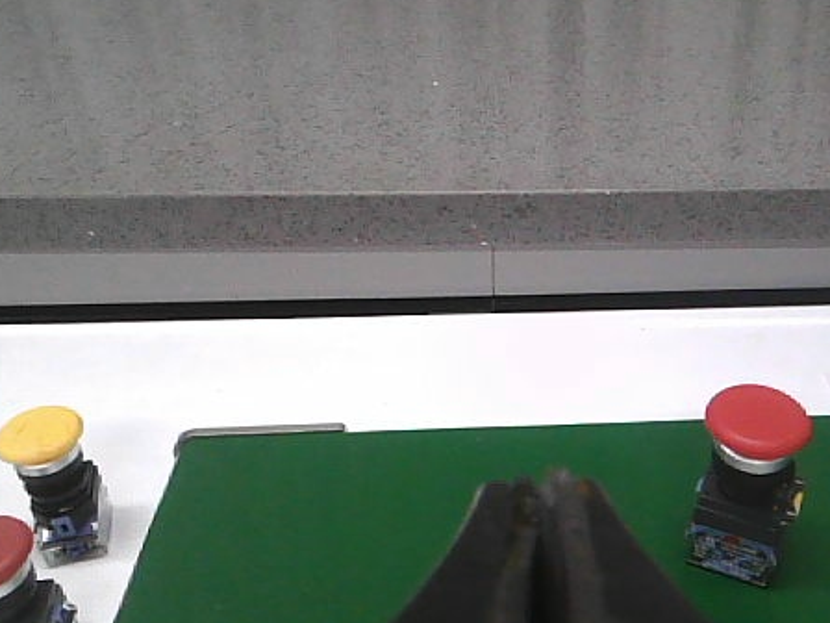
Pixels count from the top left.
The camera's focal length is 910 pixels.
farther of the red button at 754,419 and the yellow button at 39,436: the yellow button
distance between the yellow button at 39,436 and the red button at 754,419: 12.7 in
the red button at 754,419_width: 1.5 in
